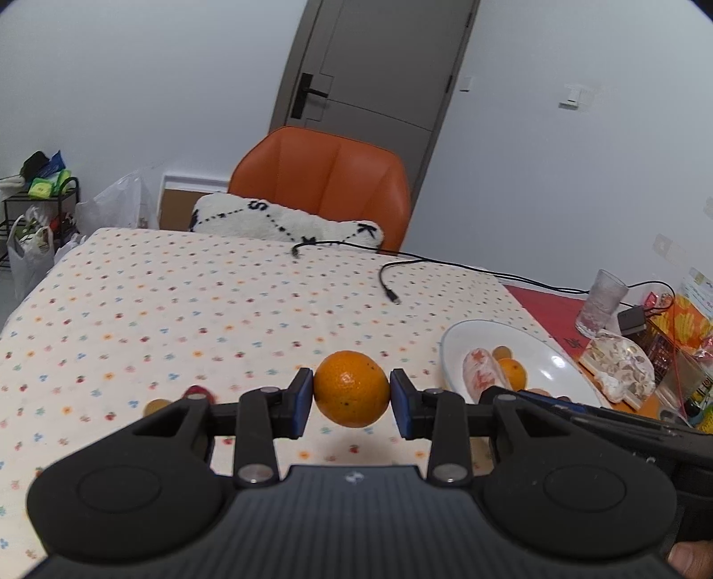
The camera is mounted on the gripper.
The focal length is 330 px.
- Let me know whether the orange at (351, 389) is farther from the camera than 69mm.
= yes
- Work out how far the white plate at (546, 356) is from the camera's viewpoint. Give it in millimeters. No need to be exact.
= 348
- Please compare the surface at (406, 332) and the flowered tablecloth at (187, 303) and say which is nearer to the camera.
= flowered tablecloth at (187, 303)
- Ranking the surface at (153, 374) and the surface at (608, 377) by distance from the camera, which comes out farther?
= surface at (608, 377)
